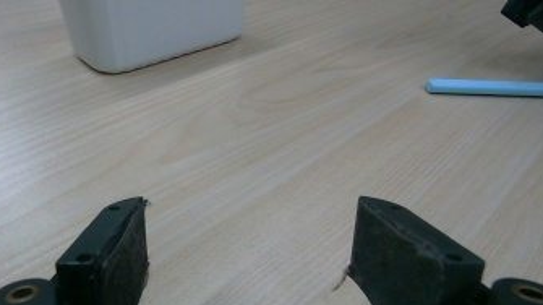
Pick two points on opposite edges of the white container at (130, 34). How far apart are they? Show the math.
True size: about 13.4 cm
Opposite edges: (70, 36), (237, 36)
Size in pixels = 237 - 70 = 167 px
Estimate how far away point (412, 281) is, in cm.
7.5
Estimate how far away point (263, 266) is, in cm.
14.4
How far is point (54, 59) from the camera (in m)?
0.273
